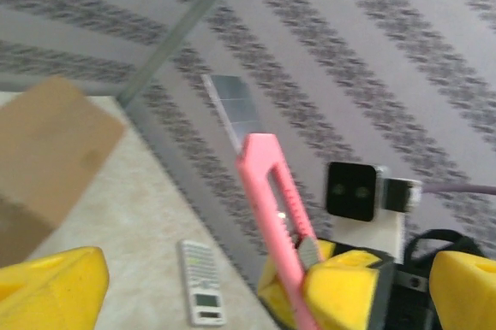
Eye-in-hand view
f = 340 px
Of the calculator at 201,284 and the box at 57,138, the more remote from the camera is the calculator.
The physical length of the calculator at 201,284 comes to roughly 17 cm.
